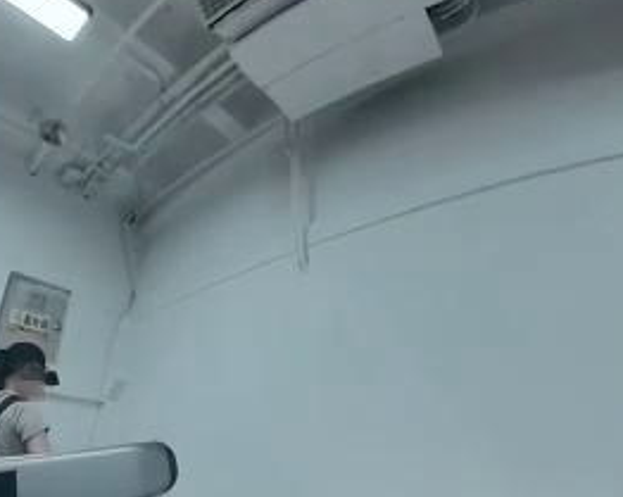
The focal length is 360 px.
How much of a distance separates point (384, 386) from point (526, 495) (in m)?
0.630

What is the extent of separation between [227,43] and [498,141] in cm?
134.0

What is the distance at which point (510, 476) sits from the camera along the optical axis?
847 mm

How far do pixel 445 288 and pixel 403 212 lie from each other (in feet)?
1.398

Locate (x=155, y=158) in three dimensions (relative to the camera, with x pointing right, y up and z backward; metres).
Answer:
(-1.153, 0.704, -2.703)

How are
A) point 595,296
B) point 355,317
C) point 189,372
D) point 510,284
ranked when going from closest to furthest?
point 595,296 < point 510,284 < point 355,317 < point 189,372

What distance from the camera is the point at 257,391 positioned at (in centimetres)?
159.2

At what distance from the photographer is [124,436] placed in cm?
211.7

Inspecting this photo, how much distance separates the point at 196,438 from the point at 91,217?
1969 millimetres

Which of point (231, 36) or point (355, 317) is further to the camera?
point (231, 36)

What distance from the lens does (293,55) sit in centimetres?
172.8

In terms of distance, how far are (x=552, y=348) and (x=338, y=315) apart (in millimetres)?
853

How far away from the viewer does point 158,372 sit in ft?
7.028

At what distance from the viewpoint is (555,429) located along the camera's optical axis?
2.772 ft

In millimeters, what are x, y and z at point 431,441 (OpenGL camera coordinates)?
(404, -637, -1044)

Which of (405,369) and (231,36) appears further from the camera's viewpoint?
(231,36)

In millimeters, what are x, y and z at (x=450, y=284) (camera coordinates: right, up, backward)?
(517, -118, -1284)

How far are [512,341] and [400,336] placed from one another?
0.415 metres

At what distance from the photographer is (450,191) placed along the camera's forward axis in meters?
1.478

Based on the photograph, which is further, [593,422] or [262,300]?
[262,300]

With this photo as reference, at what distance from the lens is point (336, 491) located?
1144 millimetres

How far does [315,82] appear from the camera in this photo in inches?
72.18

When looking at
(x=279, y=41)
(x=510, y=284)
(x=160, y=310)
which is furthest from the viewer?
(x=160, y=310)
